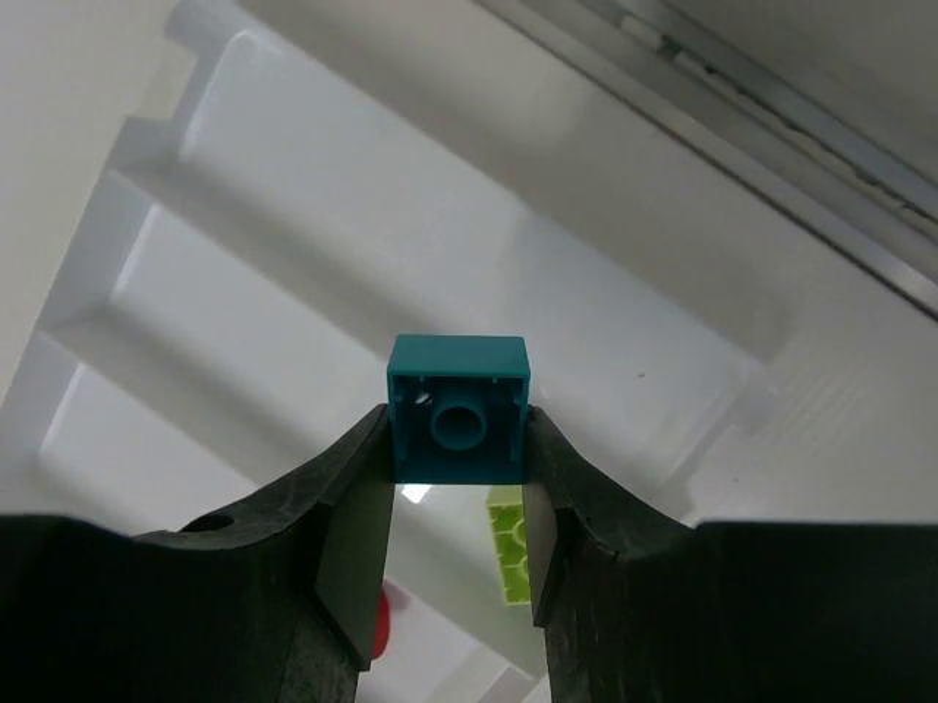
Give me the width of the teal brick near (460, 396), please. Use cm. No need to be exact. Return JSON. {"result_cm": 3}
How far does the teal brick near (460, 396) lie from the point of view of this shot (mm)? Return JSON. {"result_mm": 135}
